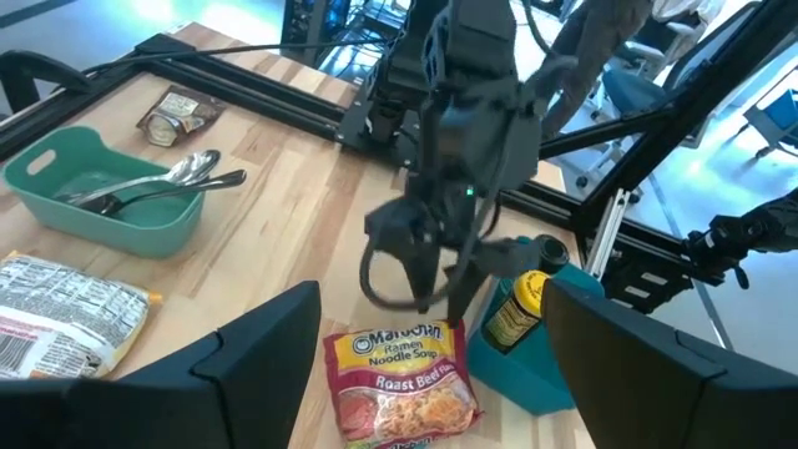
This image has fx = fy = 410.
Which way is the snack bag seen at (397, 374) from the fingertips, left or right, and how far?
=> 1.5 cm to the left
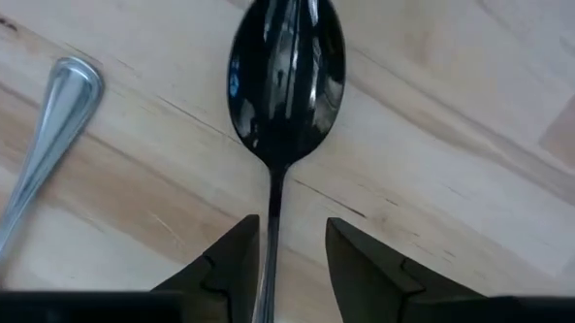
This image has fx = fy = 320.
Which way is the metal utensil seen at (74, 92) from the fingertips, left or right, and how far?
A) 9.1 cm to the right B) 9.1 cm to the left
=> B
